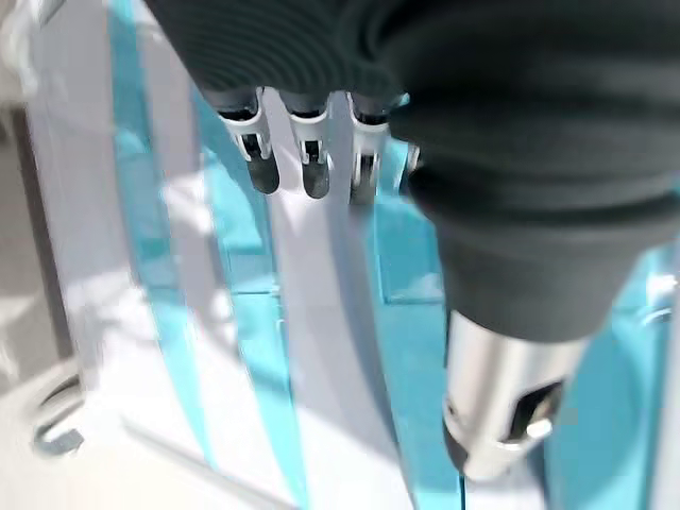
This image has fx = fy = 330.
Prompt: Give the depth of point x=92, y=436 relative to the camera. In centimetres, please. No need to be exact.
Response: 46 cm

